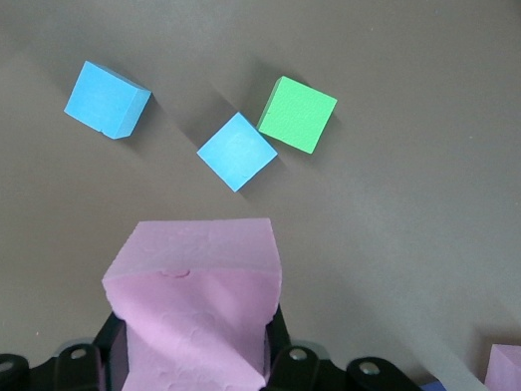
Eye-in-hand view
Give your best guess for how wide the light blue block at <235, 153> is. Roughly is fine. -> 6 centimeters
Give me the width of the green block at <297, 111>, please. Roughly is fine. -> 6 centimeters
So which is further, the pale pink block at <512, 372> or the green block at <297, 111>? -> The pale pink block
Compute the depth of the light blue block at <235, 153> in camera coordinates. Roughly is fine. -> 40 centimeters
